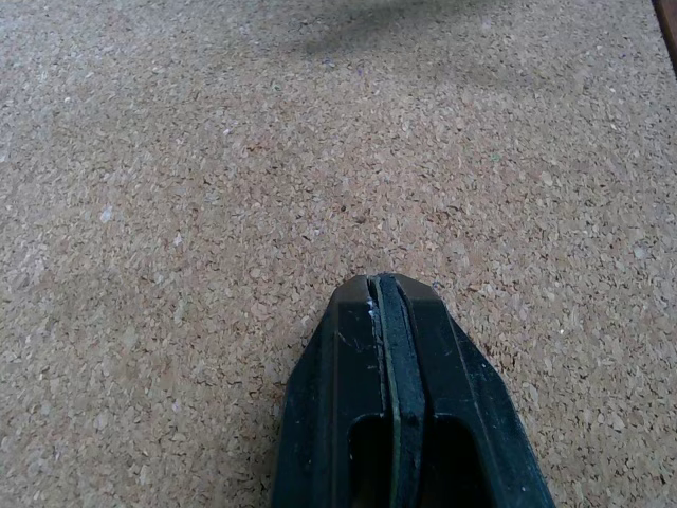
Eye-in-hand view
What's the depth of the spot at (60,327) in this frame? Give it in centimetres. 11
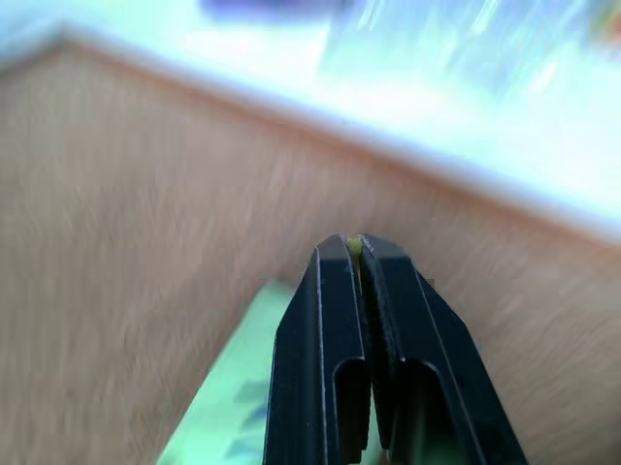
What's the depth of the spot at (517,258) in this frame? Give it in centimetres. 14
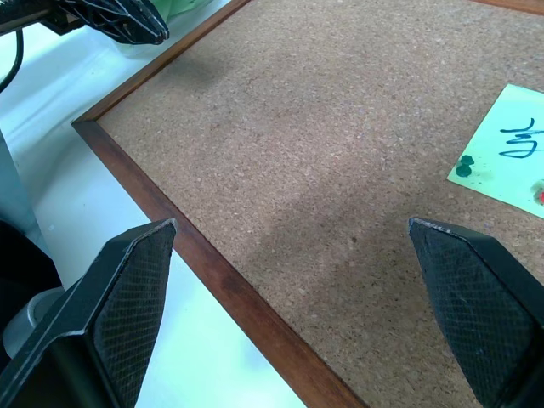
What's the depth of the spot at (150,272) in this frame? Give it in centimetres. 8
